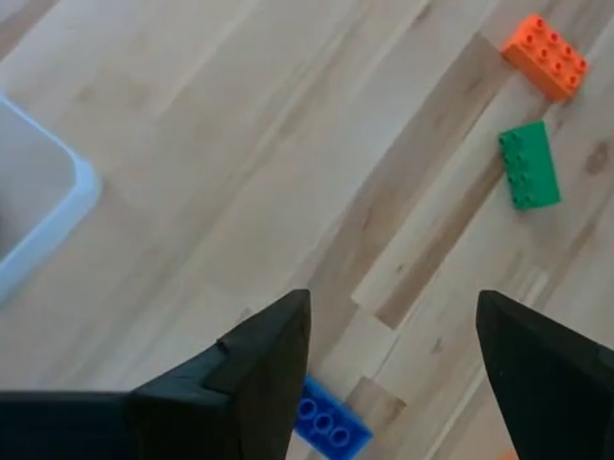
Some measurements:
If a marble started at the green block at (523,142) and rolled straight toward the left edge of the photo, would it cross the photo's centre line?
yes
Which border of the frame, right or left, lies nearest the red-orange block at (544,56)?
right
